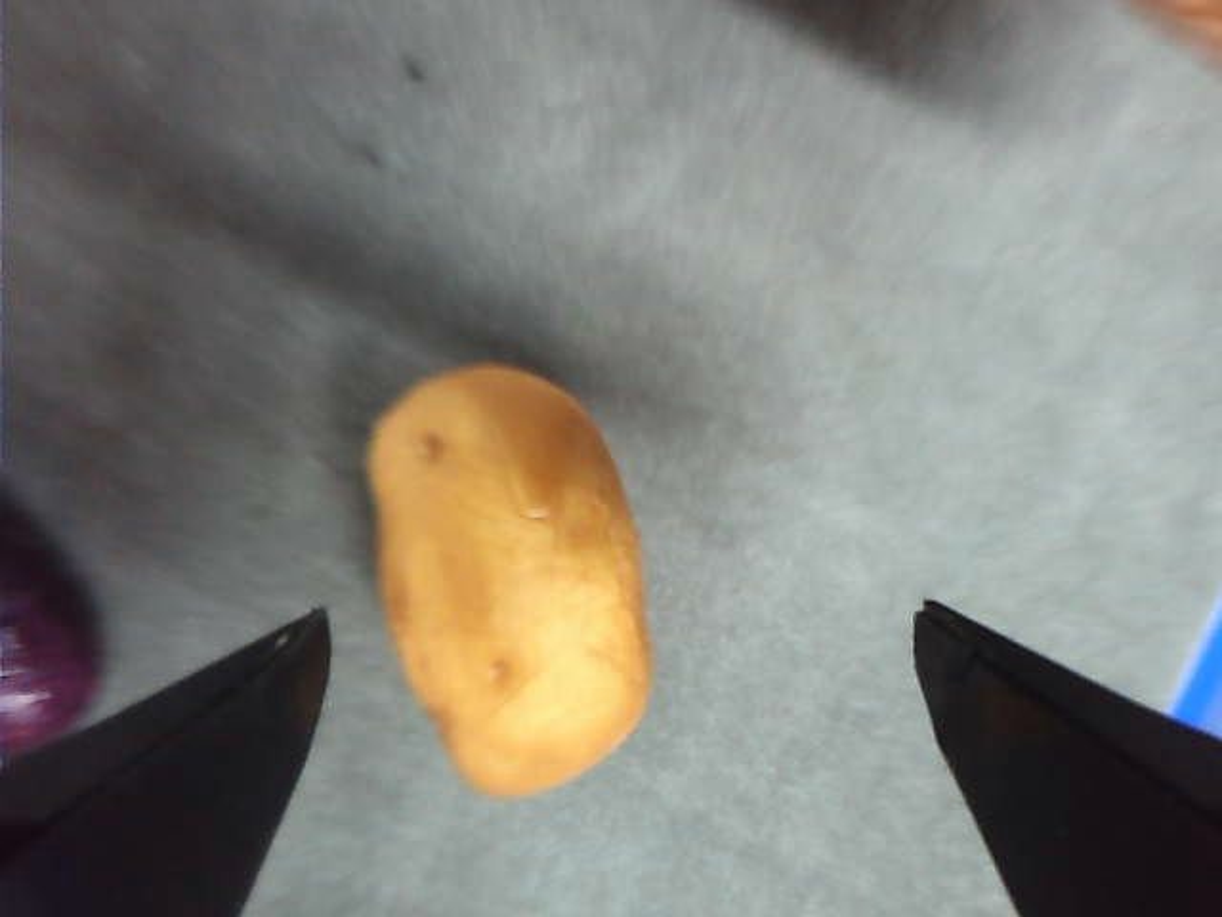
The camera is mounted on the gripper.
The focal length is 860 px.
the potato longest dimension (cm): 9.1
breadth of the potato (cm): 5.6
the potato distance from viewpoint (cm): 17.4
